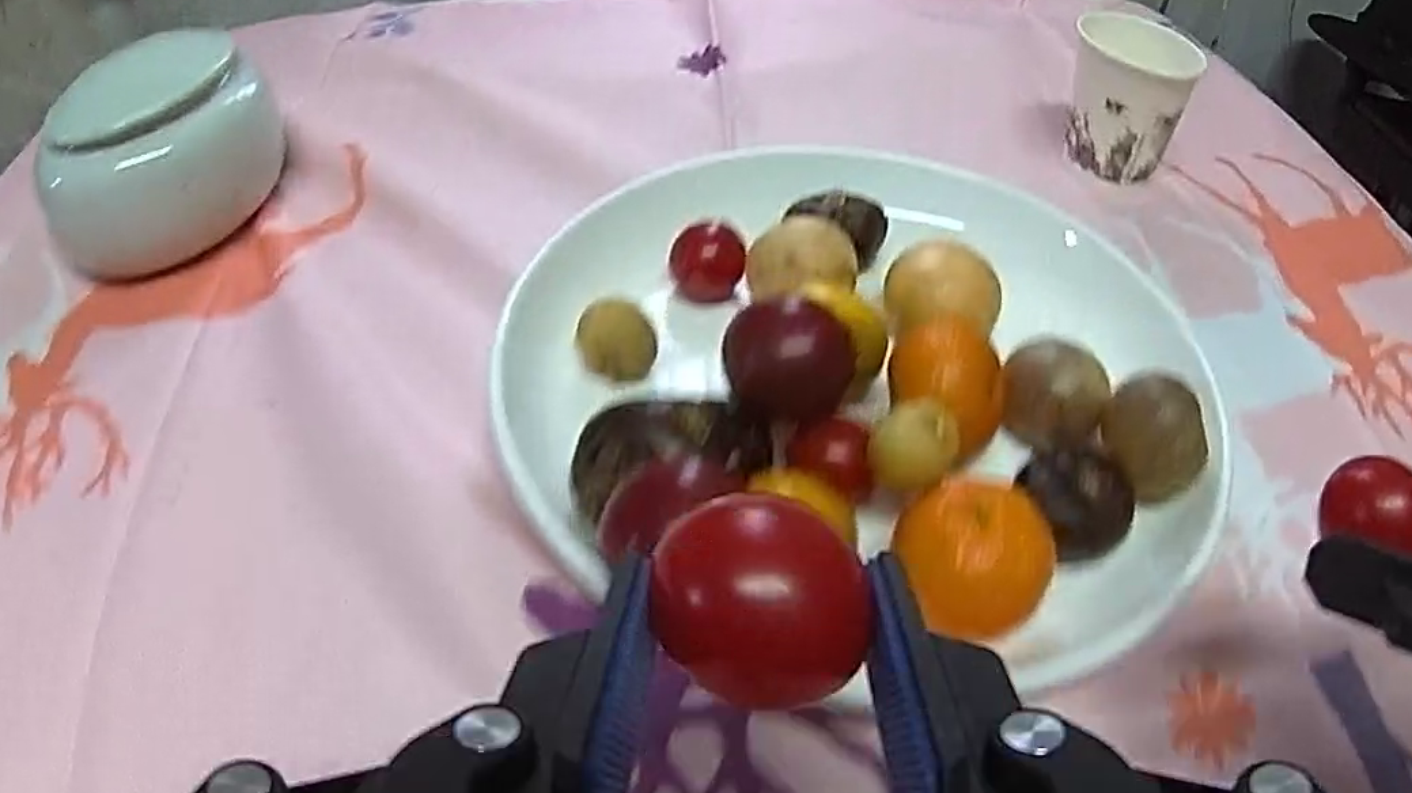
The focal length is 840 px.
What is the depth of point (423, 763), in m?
0.070
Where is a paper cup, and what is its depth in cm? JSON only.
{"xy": [1131, 98], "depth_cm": 36.8}
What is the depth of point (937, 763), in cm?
7.7
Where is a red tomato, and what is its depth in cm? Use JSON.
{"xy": [759, 614], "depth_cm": 10.5}
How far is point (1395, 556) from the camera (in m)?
0.125
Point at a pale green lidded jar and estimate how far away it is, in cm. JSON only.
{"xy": [162, 154], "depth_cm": 29.0}
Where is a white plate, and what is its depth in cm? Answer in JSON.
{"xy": [1162, 327], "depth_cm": 30.0}
